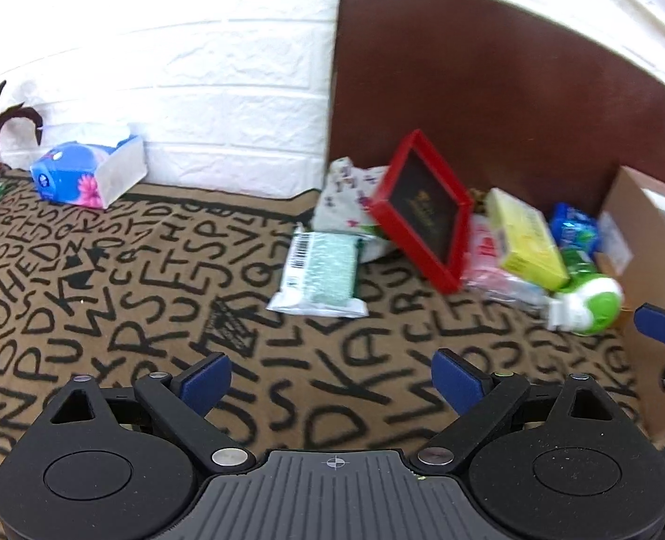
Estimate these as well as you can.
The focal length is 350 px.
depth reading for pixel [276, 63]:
0.318 metres
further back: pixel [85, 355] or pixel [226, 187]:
pixel [226, 187]
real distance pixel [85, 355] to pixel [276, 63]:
0.327 metres
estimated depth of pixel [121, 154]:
0.353 metres
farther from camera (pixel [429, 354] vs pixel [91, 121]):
pixel [91, 121]
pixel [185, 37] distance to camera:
0.301 metres
